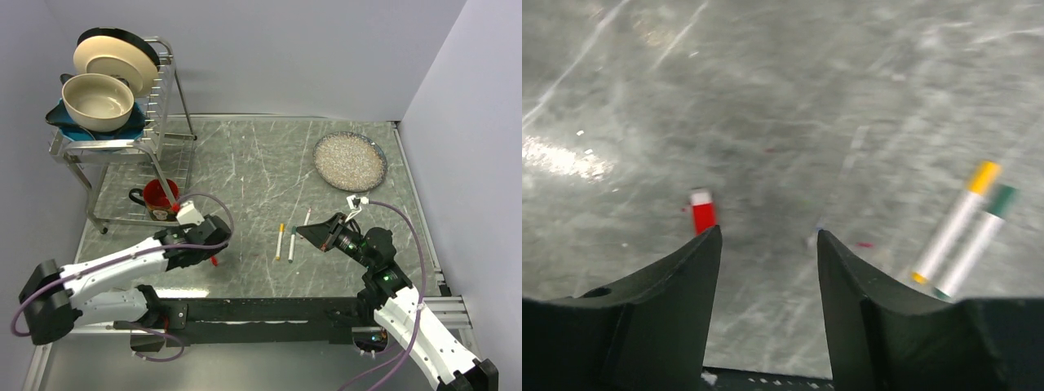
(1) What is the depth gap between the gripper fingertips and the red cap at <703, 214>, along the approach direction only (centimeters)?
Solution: 3.6
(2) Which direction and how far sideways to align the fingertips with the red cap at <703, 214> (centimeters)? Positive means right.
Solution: -4.3
